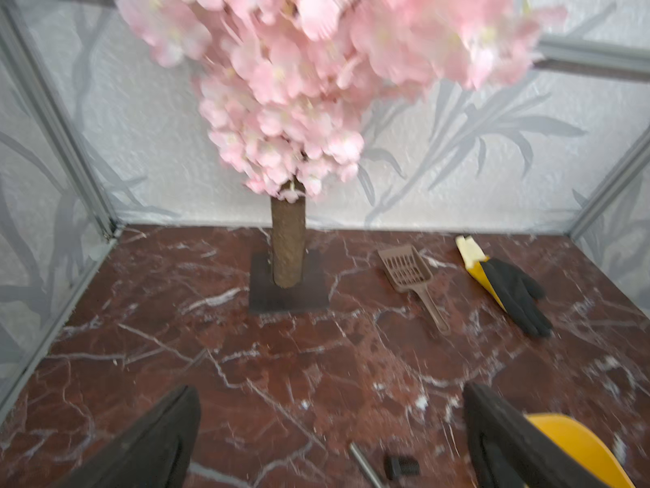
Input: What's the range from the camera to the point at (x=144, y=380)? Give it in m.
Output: 0.386 m
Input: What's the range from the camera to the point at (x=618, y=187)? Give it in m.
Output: 0.671 m
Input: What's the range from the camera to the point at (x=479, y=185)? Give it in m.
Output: 0.657 m
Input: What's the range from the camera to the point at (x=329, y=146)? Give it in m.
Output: 0.276 m
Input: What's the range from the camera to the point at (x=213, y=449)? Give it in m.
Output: 0.339 m
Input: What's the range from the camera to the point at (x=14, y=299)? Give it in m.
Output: 0.427 m
